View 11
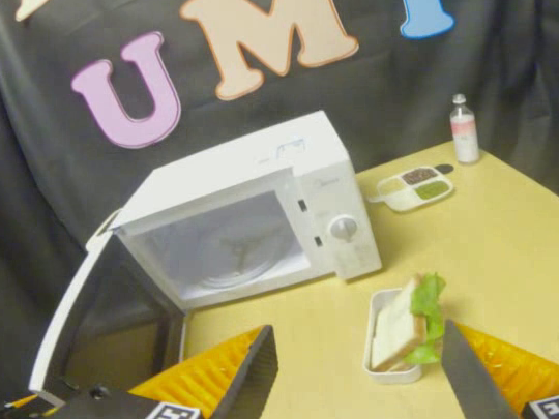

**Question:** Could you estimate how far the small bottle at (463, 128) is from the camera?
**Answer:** 67.0 cm.

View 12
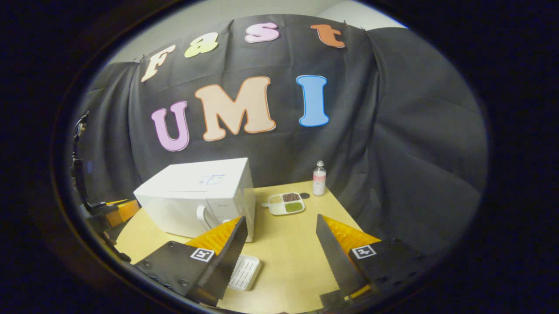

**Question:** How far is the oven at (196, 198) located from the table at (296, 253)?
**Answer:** 35.2 cm.

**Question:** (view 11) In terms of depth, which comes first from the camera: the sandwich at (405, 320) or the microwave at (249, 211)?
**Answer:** The sandwich.

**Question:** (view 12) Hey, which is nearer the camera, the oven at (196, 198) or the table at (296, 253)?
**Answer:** The oven.

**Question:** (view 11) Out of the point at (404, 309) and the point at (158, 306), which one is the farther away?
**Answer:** The point at (158, 306).

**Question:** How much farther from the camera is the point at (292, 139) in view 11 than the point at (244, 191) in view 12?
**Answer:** 15.4 cm.

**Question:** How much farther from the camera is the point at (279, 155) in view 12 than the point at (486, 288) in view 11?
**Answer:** 30.3 cm.

